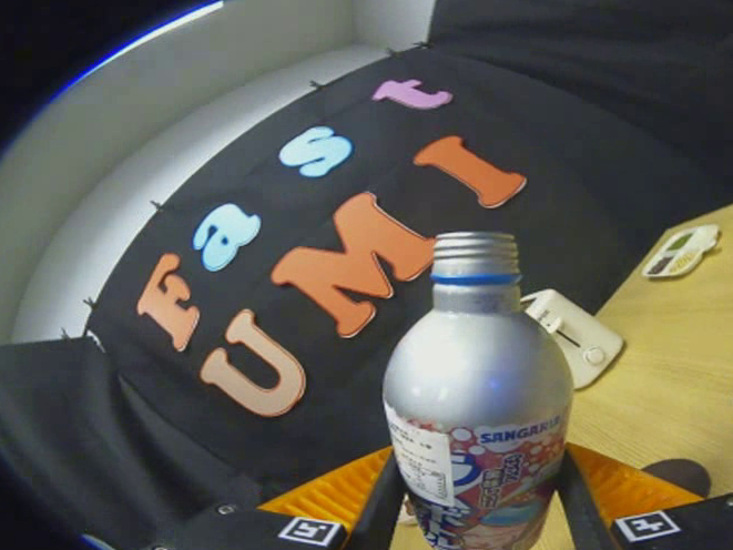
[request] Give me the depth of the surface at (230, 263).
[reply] That's 103.6 cm.
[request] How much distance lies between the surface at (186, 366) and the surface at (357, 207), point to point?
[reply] Approximately 75.8 cm.
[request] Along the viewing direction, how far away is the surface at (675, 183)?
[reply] About 69.4 cm.
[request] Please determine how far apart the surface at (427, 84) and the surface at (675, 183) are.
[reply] Just about 79.1 cm.
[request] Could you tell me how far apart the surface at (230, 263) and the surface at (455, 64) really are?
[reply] Around 96.4 cm, point to point.
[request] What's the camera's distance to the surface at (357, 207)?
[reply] I'd estimate 95.6 cm.
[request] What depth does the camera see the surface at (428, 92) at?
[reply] Somewhere near 95.8 cm.
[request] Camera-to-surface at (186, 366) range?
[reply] Approximately 103.2 cm.
